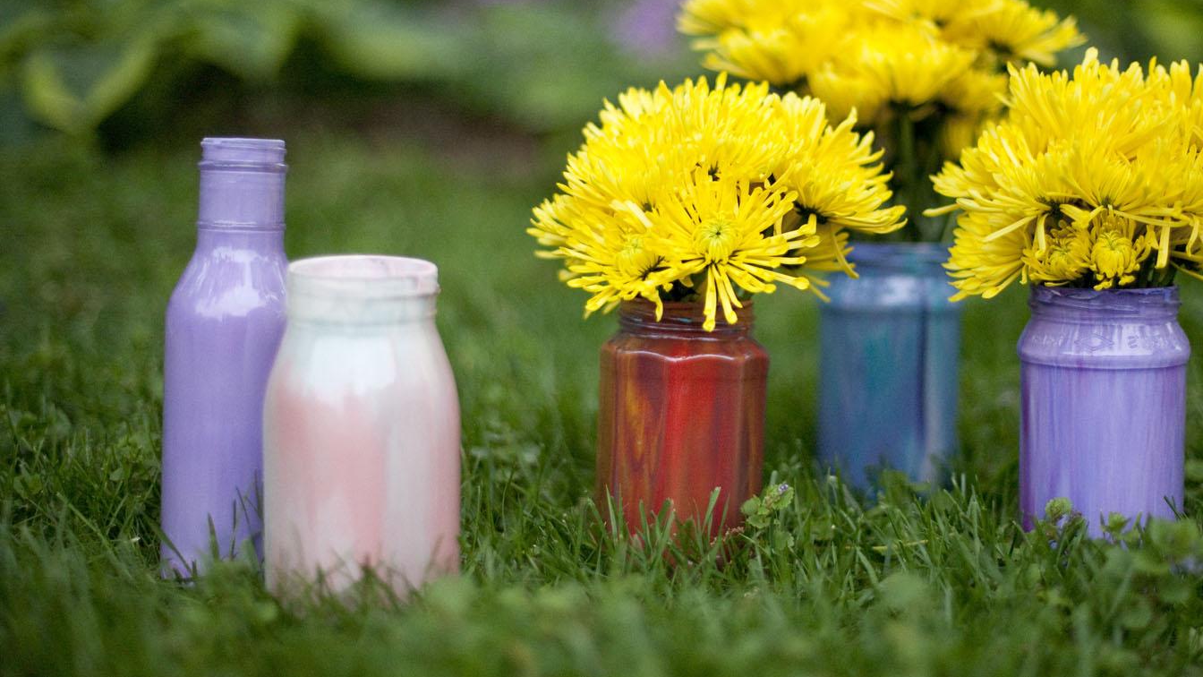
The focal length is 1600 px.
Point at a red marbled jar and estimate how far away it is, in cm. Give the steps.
Location: (680, 415)
Edges: (675, 518), (686, 304)
Size in pixels = sqrt((686 - 675)^2 + (518 - 304)^2) = 214 px
Real size: about 9.3 cm
Distance = focal length * real size / size in pixels = 1600 * 9.3 / 214 = 69.5 cm
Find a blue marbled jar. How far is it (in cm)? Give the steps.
Location: (888, 364)
Edges: (868, 487), (900, 244)
Size in pixels = sqrt((900 - 868)^2 + (487 - 244)^2) = 245 px
Real size: about 12.2 cm
Distance = focal length * real size / size in pixels = 1600 * 12.2 / 245 = 79.7 cm
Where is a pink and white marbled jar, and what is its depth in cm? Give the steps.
Location: (362, 428)
Edges: (350, 583), (364, 256)
Size in pixels = sqrt((364 - 350)^2 + (583 - 256)^2) = 327 px
Real size: about 12.8 cm
Distance = focal length * real size / size in pixels = 1600 * 12.8 / 327 = 62.6 cm
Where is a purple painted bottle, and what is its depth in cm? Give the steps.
Location: (221, 356)
Edges: (200, 568), (247, 138)
Size in pixels = sqrt((247 - 200)^2 + (568 - 138)^2) = 433 px
Real size: about 18.3 cm
Distance = focal length * real size / size in pixels = 1600 * 18.3 / 433 = 67.6 cm
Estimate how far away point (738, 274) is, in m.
0.656
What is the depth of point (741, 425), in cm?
69.9
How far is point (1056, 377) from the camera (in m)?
0.694
